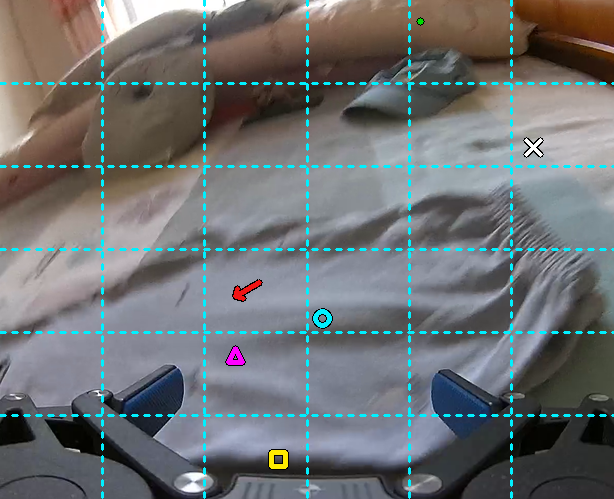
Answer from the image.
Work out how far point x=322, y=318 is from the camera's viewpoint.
19.2 cm

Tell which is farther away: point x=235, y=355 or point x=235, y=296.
point x=235, y=296

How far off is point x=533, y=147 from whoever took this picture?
29.7 cm

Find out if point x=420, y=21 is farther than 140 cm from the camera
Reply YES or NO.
NO

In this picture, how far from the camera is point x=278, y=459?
13.6 cm

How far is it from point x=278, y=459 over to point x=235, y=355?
6.3 cm

